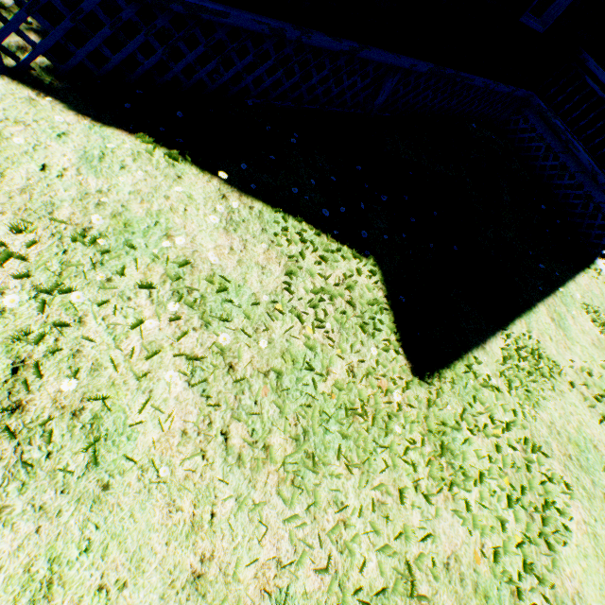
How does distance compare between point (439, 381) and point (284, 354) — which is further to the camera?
point (439, 381)

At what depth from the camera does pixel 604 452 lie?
3.93m

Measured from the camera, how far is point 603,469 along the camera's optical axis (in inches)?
144

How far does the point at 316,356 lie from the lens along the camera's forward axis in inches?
106

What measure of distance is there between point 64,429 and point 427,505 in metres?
2.76

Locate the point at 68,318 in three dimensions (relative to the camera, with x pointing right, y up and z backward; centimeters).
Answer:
(-156, -10, -202)

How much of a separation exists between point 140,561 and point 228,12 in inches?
177

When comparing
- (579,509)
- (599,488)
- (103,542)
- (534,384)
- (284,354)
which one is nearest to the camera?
(103,542)

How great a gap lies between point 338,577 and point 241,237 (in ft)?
9.14

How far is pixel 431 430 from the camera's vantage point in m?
2.80

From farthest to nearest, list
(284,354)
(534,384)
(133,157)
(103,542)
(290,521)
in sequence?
(534,384) > (133,157) > (284,354) > (290,521) > (103,542)

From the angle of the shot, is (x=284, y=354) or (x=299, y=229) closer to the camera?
(x=284, y=354)

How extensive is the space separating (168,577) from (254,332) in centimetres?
159

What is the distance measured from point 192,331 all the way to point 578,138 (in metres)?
10.4

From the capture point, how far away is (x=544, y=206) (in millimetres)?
7094

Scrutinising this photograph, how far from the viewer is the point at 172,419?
199 centimetres

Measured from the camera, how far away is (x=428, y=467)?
2717 mm

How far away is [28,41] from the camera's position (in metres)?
2.67

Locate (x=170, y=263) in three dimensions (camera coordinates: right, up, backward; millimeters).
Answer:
(-1079, 321, -2475)

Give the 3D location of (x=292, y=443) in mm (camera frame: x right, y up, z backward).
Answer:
(-75, -1074, -2299)

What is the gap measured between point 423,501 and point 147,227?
328 centimetres

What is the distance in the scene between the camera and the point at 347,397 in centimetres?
266
